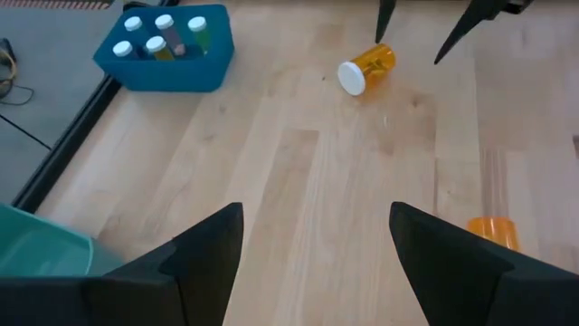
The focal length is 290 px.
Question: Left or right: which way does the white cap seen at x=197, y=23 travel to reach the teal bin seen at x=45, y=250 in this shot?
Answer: Left.

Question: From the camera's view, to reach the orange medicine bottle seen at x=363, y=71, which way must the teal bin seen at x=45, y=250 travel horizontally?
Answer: Right.

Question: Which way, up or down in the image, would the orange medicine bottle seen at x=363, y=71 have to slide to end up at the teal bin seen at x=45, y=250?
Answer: Down.

